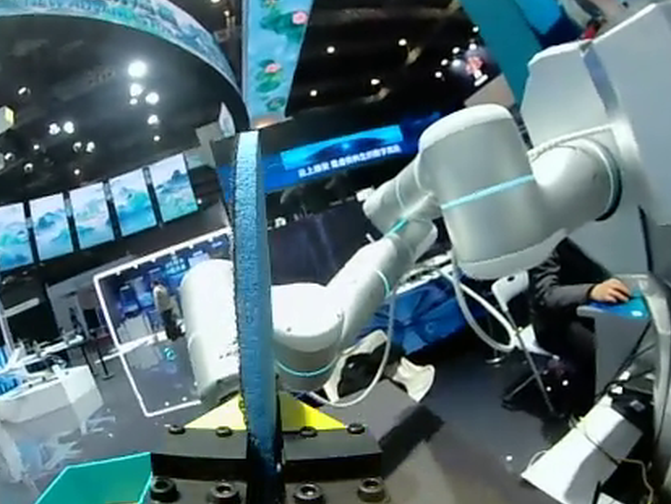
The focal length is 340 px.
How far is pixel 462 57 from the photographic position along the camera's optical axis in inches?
225.10

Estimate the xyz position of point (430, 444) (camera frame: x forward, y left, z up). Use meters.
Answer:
(0.616, -0.212, -0.393)

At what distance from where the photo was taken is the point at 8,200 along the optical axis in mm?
4304

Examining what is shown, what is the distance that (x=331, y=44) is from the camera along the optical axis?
510.9 centimetres

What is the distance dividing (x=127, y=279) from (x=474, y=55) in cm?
778.1

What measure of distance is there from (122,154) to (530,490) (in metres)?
7.048

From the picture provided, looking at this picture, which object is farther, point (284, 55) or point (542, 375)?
point (284, 55)

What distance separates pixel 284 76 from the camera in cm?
512.4

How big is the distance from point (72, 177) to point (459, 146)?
23.121 feet

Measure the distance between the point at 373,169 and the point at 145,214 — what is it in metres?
4.761

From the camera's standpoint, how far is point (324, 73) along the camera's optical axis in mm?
5787

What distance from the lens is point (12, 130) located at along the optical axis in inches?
131.35

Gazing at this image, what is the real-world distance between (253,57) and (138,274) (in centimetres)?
420.3

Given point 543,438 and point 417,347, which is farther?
point 417,347

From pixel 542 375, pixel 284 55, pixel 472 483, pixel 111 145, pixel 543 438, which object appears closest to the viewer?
pixel 472 483

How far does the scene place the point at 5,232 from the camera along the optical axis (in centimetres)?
415.8

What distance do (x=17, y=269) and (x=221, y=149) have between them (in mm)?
5465

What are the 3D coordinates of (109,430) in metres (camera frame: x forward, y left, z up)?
(3.068, 2.662, -2.171)

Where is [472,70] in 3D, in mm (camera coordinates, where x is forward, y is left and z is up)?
(5567, -2747, 3454)

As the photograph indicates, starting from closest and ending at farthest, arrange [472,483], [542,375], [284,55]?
1. [472,483]
2. [542,375]
3. [284,55]

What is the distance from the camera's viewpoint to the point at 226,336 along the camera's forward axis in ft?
1.138

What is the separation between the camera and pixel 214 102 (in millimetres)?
5501
